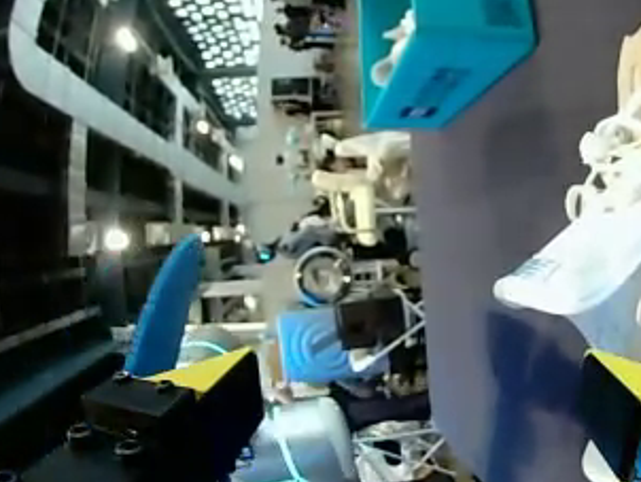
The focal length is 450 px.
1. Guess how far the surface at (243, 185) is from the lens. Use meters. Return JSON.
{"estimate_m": 8.26}
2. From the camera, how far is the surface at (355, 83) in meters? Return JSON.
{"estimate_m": 5.85}
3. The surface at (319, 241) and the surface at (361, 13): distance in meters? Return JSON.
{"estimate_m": 2.94}
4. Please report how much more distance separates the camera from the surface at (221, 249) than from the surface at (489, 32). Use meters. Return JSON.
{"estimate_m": 7.86}
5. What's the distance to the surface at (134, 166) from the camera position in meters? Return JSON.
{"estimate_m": 7.94}
